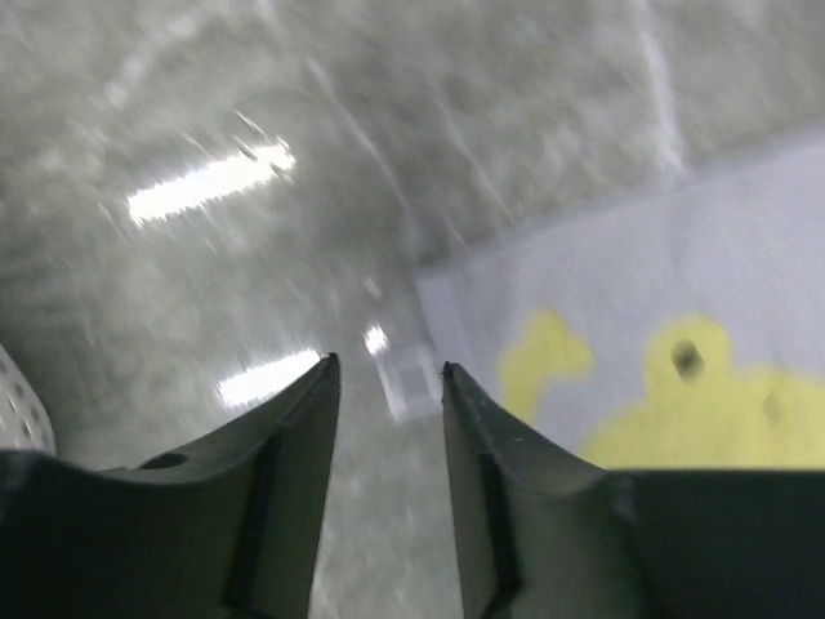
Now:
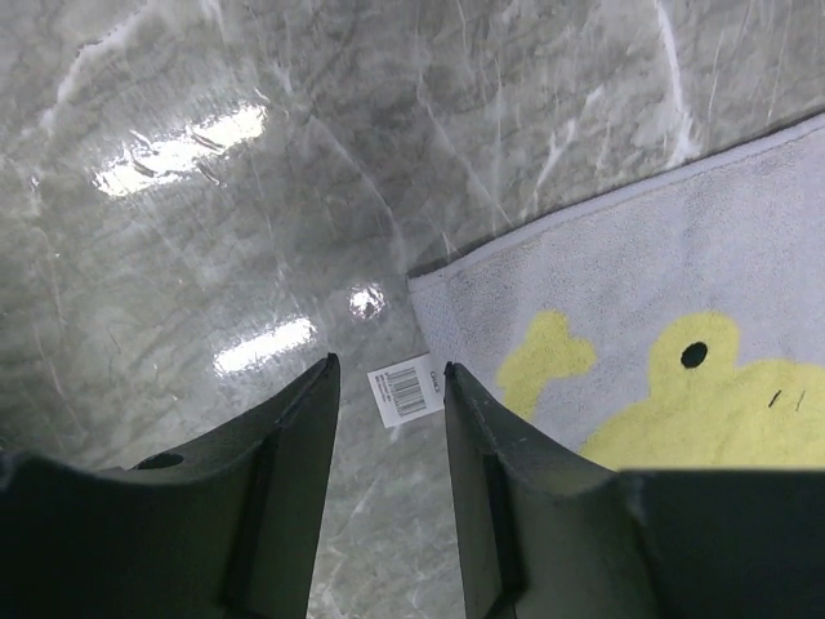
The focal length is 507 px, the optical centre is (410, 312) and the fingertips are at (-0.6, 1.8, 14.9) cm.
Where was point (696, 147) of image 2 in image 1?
[679, 157]
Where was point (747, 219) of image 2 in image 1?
[732, 233]
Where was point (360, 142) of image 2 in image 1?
[381, 134]
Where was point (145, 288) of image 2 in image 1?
[181, 253]
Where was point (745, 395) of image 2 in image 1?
[737, 398]
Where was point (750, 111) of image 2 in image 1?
[729, 130]
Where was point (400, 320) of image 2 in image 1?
[407, 305]
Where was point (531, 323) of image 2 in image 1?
[529, 320]
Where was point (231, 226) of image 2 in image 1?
[262, 202]
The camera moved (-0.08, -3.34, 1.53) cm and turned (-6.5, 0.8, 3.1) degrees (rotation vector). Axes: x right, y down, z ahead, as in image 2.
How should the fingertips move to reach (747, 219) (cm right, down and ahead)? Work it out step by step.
Same point in image 1: (732, 233)
Lens distortion: small
With the camera's turn undone = (732, 233) rotated by (6.5, -0.8, -3.1) degrees = (724, 156)
Shift in y = 156 - 219 = -63 px
Pixels from centre = 156 - 312 = -156 px
Depth = (focal length * move down - pixels from centre * move ahead) / shift = (507 * (-3.34) - (-156) * 1.53) / (-63) = (-1693.38 - (-238.68)) / (-63) = -1454.7 / (-63) = 23.1 cm
Right of the camera: about 15.6 cm
Down from the camera: about -4.3 cm
Offset = (right, down, depth) - fingertips = (15.6, -4.3, 23.1) - (-0.6, 1.8, 14.9) = (16.2, -6.1, 8.2) cm
Is that point where the fingertips would close? no
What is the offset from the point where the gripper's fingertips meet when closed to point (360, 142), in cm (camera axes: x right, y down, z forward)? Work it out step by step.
Same point in image 1: (381, 134)
Lens distortion: small
With the camera's turn undone = (381, 134) rotated by (6.5, -0.8, -3.1) degrees = (361, 68)
Shift in y = 68 - 142 = -74 px
Pixels from centre = 68 - 312 = -244 px
Depth = (focal length * move down - pixels from centre * move ahead) / shift = (507 * (-3.34) - (-244) * 1.53) / (-74) = (-1693.38 - (-373.32)) / (-74) = -1320.06 / (-74) = 17.8 cm
Right of the camera = (x - centre x) * depth / focal length = (360 - 410) * 17.8 / 507 = -1.8 cm
Down from the camera = (y - centre y) * depth / focal length = (142 - 312) * 17.8 / 507 = -6.0 cm
Offset = (right, down, depth) - fingertips = (-1.8, -6.0, 17.8) - (-0.6, 1.8, 14.9) = (-1.2, -7.8, 2.9) cm
Is that point where the fingertips would close? no
